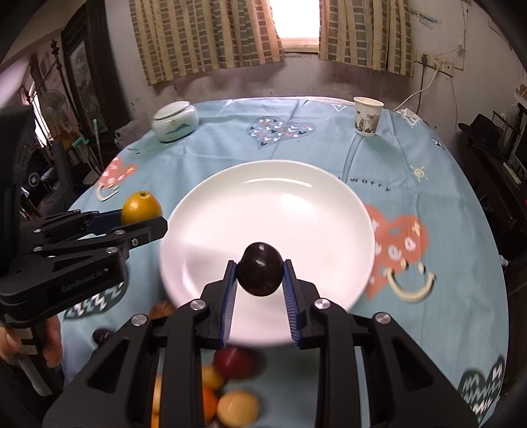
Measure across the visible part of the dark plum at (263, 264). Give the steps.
Real size ≈ 3.1 cm
Endpoints: (248, 293), (273, 247)
Size in pixels = √((273 - 248)² + (293 - 247)²) = 52 px
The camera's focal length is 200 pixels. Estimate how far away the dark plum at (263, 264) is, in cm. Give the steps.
Depth = focal length · real size / size in pixels = 200 · 3.1 / 52 = 11.9 cm
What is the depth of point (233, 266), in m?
0.115
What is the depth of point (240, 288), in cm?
21.3
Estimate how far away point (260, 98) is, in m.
0.614
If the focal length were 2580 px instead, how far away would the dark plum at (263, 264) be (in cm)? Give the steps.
Depth = focal length · real size / size in pixels = 2580 · 3.1 / 52 = 153.8 cm
